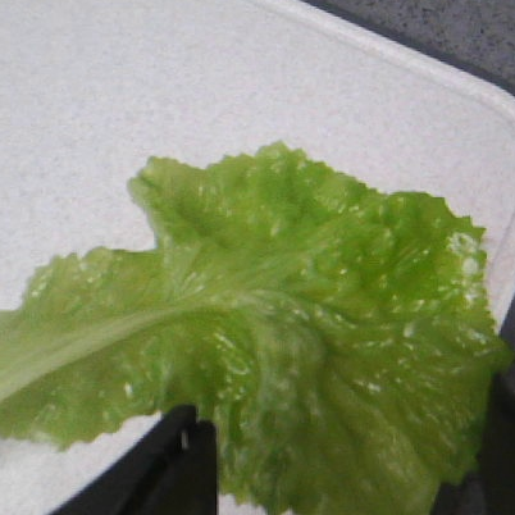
**Question:** From the fingertips, how would one move along the gripper's axes to arrive at the white cutting board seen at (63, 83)?
**Answer:** Left by 4.0 in, up by 2.2 in, forward by 5.4 in.

